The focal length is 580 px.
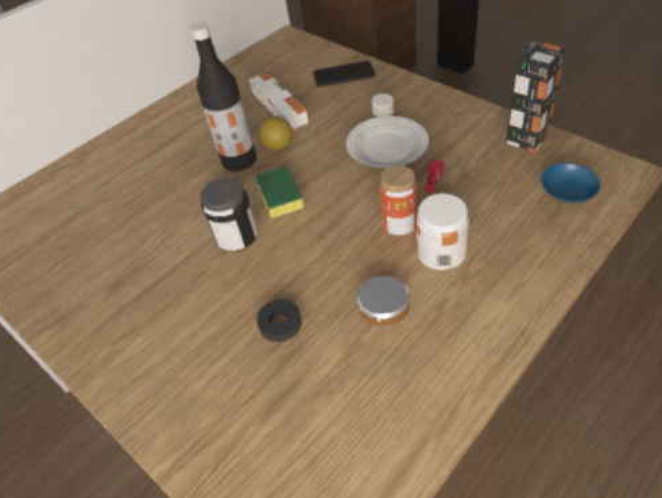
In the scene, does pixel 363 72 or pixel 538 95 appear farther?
pixel 363 72

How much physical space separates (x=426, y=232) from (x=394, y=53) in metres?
1.68

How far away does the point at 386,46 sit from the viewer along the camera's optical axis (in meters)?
2.35

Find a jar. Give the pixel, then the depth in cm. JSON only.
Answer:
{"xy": [441, 231], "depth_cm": 91.8}

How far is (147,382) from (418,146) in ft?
2.25

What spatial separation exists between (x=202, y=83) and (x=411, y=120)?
44.1cm

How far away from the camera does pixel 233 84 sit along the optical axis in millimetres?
1105

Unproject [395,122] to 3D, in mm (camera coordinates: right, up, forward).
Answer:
(143, 277, 1256)

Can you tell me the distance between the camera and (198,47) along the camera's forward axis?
1049 mm

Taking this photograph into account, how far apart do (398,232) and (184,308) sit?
0.39 metres

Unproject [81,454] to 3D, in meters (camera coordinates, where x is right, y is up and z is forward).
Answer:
(-0.633, -0.522, 1.538)

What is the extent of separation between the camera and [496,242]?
1.02 m

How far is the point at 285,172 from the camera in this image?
116.5 centimetres

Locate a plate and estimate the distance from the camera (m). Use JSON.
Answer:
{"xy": [387, 142], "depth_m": 1.232}

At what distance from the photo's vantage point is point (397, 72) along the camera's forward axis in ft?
4.64

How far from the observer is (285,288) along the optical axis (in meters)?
1.01

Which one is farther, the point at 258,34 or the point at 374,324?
the point at 258,34

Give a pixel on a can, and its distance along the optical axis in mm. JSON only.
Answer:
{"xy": [383, 301], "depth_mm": 919}

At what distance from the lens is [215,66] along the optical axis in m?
1.07

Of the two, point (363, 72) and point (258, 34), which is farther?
point (258, 34)
